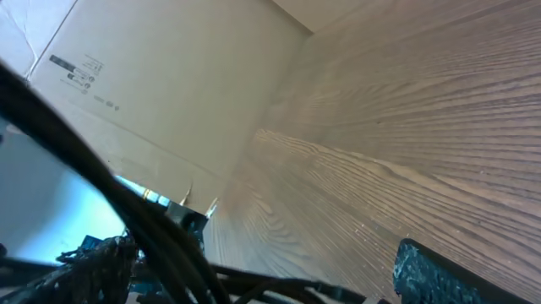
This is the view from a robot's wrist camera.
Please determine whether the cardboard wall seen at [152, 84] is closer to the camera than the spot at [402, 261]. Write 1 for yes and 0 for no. 0
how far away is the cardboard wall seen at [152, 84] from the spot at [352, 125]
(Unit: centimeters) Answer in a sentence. The segment joining the spot at [352, 125] and the cardboard wall seen at [152, 84] has a length of 70 centimeters.
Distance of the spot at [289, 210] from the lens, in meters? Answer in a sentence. From where the picture was taken, the spot at [289, 210] is about 0.51 meters away.
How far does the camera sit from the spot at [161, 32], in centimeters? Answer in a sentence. The estimated depth of the spot at [161, 32] from the camera is 88 centimeters.
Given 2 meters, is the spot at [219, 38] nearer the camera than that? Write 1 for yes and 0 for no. 1
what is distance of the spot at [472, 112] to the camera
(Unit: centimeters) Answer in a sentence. The camera is separated from the spot at [472, 112] by 28 centimeters.
